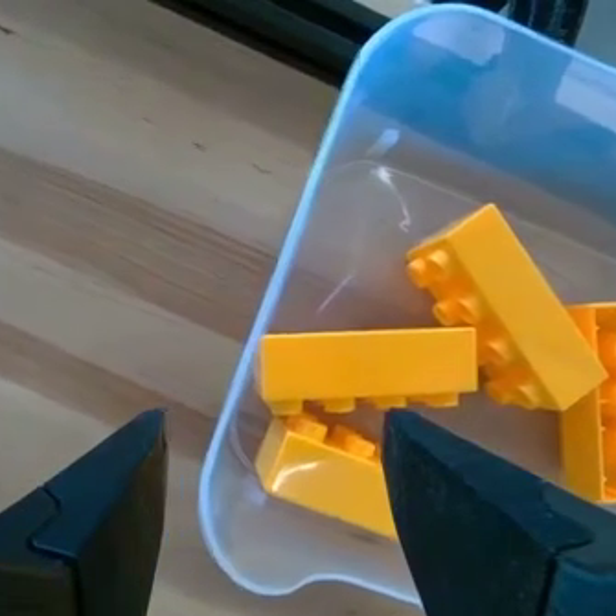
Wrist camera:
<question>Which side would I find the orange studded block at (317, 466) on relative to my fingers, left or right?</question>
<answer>Right</answer>
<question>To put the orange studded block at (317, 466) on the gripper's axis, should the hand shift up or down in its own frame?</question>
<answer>Down</answer>
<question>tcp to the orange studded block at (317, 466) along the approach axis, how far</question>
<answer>5.6 cm</answer>
